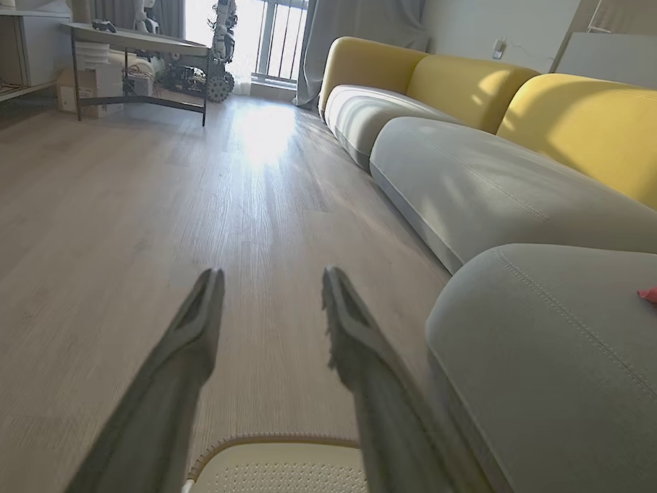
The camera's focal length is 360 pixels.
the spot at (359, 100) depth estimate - 82.2 in
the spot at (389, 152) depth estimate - 62.3 in
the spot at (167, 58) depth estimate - 111.1 in
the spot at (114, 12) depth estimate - 102.7 in
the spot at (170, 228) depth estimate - 41.3 in
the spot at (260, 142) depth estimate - 80.8 in
